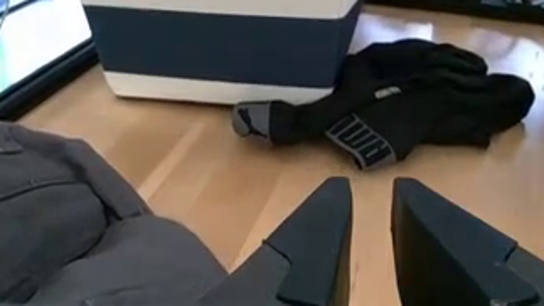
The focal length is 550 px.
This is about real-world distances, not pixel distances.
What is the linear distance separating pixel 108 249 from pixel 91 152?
0.072 metres

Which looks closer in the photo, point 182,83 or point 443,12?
point 182,83

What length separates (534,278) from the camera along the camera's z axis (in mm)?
64

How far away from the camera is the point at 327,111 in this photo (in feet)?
1.465

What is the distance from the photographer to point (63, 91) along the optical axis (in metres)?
0.542

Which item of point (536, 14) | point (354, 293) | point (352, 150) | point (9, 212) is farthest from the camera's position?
point (536, 14)

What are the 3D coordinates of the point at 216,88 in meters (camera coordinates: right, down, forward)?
(-0.047, -0.057, 0.475)

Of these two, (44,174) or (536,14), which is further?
(536,14)

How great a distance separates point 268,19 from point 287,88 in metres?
0.069

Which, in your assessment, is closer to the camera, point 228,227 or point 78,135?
point 228,227

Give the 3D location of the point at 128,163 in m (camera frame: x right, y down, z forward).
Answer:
(-0.114, 0.008, 0.448)

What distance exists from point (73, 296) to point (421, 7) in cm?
63.2

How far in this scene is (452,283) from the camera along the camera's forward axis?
7.1 cm

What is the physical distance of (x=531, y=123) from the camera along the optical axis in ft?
1.606

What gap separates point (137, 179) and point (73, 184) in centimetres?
12.1

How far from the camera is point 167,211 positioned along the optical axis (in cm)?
40.1

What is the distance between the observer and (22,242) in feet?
0.886

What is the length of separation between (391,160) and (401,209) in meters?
0.339

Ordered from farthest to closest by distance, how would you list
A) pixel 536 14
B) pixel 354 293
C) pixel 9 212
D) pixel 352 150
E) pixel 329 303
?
pixel 536 14 → pixel 352 150 → pixel 354 293 → pixel 9 212 → pixel 329 303

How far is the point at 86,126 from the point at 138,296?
0.298 metres

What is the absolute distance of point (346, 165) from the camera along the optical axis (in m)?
0.441

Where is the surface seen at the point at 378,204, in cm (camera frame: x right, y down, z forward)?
(7.9, 3.7, 40.1)

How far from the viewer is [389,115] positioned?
0.444 meters
